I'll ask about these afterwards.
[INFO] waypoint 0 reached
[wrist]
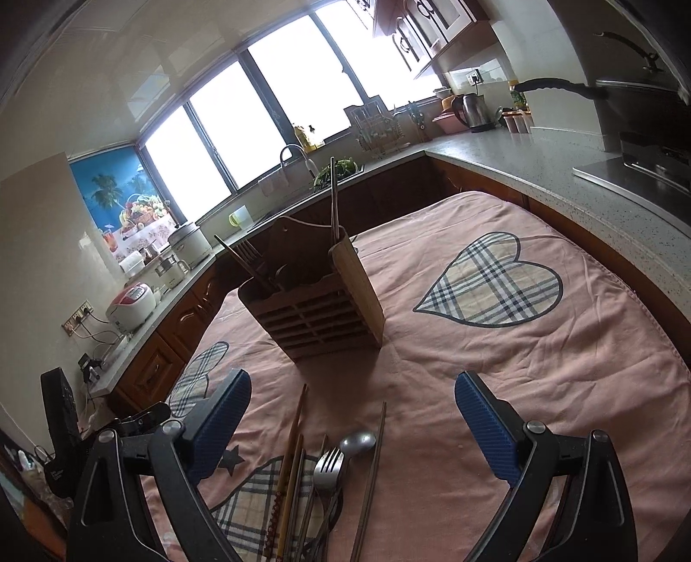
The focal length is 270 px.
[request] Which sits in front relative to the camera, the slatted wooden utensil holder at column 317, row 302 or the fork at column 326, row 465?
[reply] The fork
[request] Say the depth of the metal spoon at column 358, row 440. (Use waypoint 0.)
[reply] About 0.227 metres
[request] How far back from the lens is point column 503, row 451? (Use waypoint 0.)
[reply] About 0.066 metres
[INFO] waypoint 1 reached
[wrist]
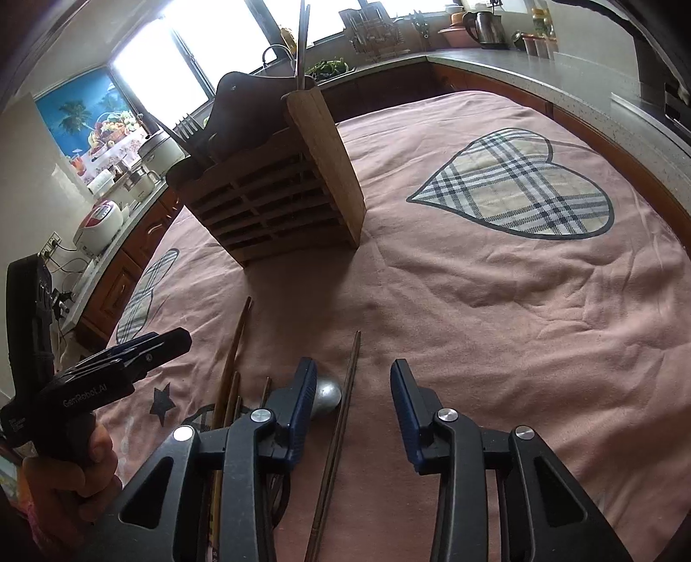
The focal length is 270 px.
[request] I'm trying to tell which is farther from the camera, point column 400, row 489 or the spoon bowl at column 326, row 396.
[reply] The spoon bowl at column 326, row 396
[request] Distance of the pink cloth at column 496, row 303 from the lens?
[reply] About 0.145 metres
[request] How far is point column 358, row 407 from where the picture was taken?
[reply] About 0.142 metres
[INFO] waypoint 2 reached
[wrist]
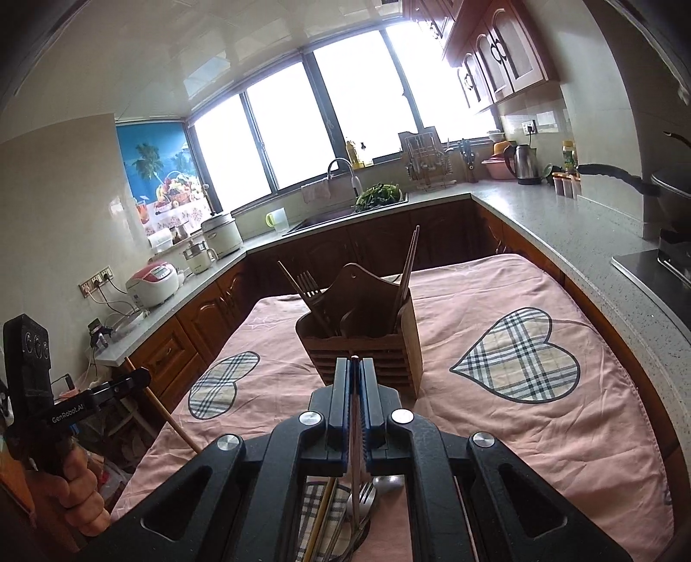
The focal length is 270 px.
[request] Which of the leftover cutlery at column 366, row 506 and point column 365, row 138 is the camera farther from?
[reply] Point column 365, row 138
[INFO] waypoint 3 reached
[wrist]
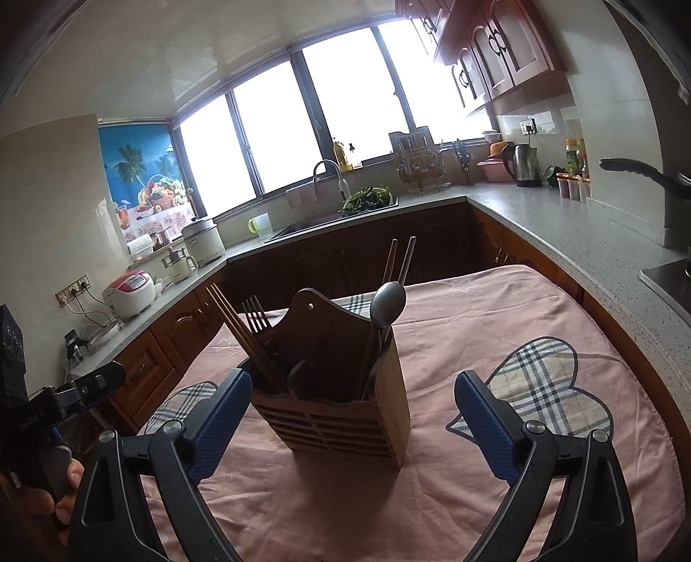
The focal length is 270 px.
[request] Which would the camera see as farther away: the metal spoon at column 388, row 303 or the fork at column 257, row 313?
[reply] The fork
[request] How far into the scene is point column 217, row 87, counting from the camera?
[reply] About 1.570 metres
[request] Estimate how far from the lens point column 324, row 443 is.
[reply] About 0.247 metres
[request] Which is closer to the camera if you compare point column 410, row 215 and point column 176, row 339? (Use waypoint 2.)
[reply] Point column 176, row 339
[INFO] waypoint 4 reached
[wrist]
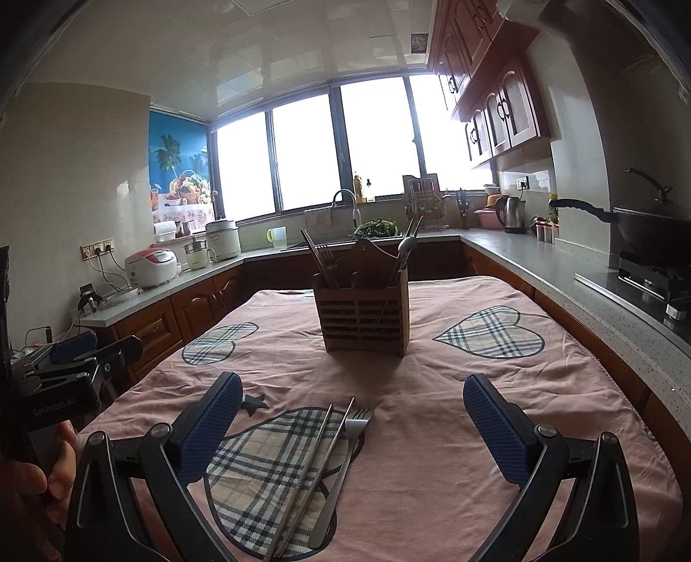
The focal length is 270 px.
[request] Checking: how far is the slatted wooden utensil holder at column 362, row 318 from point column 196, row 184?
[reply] About 2.463 metres
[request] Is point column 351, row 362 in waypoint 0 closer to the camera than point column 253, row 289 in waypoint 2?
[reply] Yes
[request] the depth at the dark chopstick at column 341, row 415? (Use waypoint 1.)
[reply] About 0.142 metres
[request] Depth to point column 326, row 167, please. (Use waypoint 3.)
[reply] About 1.696 metres
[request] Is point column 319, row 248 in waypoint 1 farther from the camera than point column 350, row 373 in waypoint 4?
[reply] No
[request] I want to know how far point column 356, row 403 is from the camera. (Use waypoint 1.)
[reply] About 0.144 metres
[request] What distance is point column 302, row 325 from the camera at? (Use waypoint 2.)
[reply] About 0.361 metres
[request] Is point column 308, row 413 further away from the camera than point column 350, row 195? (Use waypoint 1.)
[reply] No
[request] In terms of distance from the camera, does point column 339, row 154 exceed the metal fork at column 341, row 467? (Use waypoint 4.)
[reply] Yes
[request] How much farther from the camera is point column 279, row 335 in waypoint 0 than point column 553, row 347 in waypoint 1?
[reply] 0.244 metres
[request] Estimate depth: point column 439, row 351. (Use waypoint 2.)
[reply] About 0.415 metres
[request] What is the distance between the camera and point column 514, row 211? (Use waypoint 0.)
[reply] About 0.414 metres
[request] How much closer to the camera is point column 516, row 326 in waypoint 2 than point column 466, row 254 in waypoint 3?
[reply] 0.876 metres
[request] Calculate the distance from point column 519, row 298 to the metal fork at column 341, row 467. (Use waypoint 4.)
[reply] About 0.541 metres
